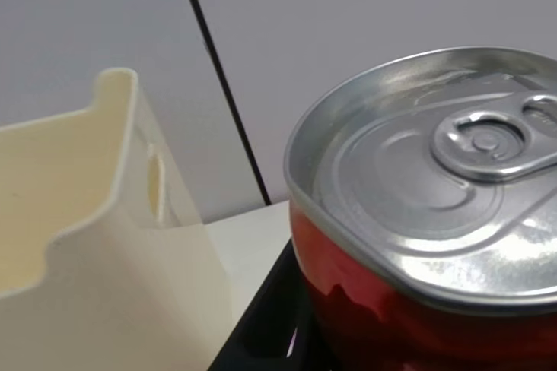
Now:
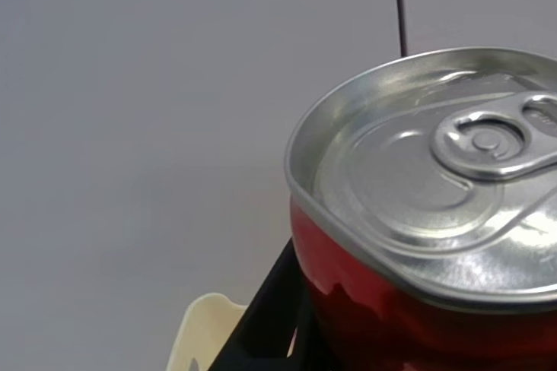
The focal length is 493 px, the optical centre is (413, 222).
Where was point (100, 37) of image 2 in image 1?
out of view
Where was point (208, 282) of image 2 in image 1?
out of view
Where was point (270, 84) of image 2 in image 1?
out of view
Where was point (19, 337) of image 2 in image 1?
out of view
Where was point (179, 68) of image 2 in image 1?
out of view
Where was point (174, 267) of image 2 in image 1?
out of view
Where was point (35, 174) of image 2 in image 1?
out of view
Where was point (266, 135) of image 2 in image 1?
out of view
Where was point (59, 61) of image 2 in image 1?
out of view
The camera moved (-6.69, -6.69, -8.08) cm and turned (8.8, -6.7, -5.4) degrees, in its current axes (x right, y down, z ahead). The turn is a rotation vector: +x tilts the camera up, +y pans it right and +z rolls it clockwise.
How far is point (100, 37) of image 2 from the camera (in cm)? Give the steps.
In image 1: out of view, so can't triangulate
Depth by eye ≈ 23.7 cm
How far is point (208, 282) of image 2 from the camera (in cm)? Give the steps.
In image 1: out of view, so can't triangulate
Depth by eye ≈ 33.3 cm
